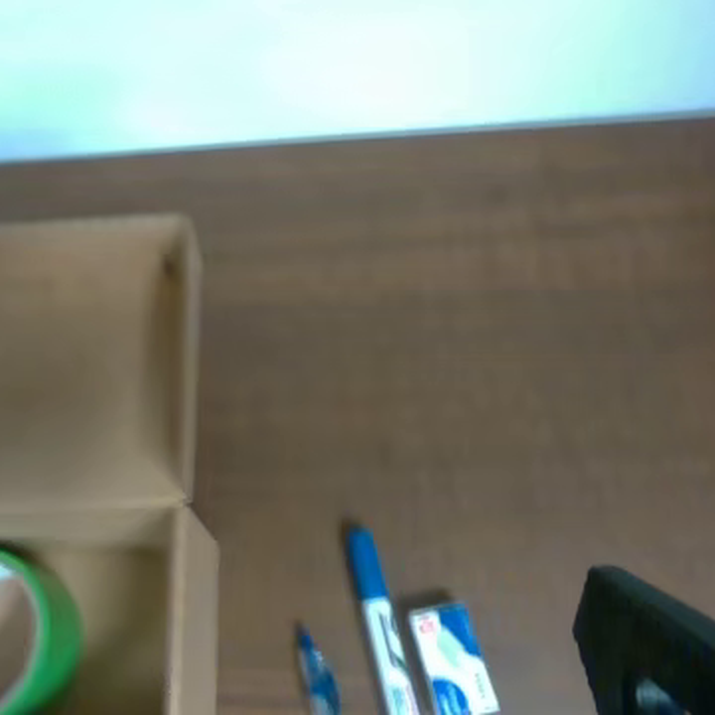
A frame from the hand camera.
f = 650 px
> from the fingertips, is the blue pen located at (364, 559) under 490 millimeters away
Return a boolean.
True
